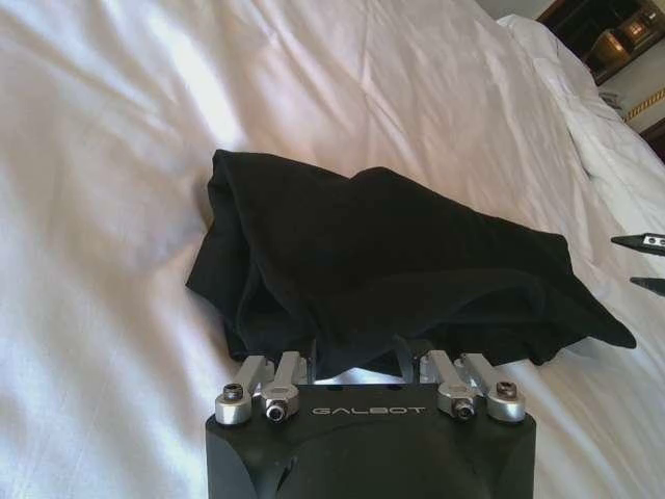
is the clothes at (386,251) nearer to camera compared to pixel (37,165)
=> No.
the depth at pixel (49,112), in cm? Roughly is fine. Leave out the unit.
=> 23
Any idea how far pixel (407,133) is from the clothes at (386,251), in cm? Roughly is fine. Leave out the unit.
=> 21
Report the depth value at pixel (407,133). Answer in cm. Roughly is fine. Leave out the unit.
=> 47
Could you work out the distance between pixel (222,157) and pixel (355,245), in cm? Roughly is fine. Leave out the unit.
=> 11
Pixel (355,245) or pixel (337,341): which one is nearer the camera?
=> pixel (337,341)
